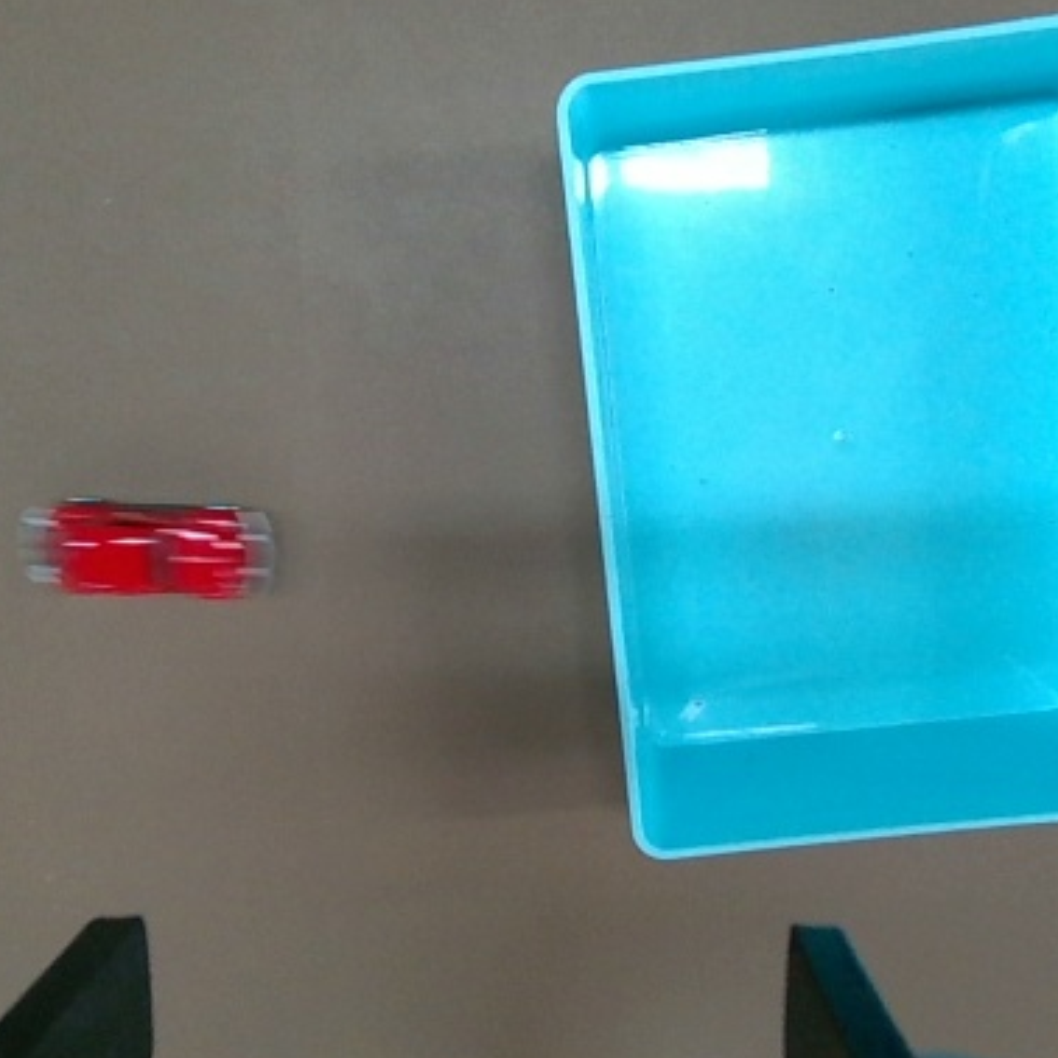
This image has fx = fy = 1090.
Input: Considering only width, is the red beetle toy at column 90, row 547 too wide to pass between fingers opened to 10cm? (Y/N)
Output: N
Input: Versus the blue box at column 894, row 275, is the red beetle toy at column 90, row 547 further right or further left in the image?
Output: Left
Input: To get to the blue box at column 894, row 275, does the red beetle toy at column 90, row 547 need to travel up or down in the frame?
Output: Up
